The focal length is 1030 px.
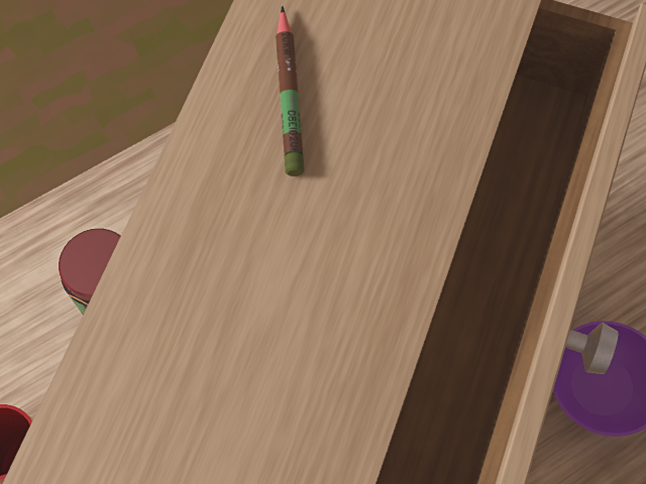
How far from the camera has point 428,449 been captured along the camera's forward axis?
0.57 m

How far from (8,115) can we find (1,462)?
1.30m

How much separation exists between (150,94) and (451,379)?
1.68 metres

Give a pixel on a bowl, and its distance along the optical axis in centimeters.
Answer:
[609,392], 100.9 centimeters

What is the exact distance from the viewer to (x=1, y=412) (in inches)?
36.10

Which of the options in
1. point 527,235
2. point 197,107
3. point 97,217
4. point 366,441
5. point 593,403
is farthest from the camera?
point 97,217

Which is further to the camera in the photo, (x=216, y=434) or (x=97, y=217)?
(x=97, y=217)

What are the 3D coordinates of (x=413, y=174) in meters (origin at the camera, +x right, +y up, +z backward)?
(0.046, 0.034, -0.526)

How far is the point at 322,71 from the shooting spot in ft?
1.81

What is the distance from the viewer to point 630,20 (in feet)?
3.87

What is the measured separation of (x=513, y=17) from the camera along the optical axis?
0.56 metres

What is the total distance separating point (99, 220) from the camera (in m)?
1.09

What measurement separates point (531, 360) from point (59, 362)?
64.2 cm

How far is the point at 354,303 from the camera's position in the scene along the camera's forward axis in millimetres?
500

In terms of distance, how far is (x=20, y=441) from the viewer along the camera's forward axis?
1.00m

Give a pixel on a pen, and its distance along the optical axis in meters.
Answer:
(289, 99), 0.533 meters

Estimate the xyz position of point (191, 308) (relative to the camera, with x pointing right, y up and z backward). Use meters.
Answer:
(-0.064, -0.032, -0.500)

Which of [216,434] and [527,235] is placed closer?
[216,434]

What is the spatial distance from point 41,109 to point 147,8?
1.064 feet
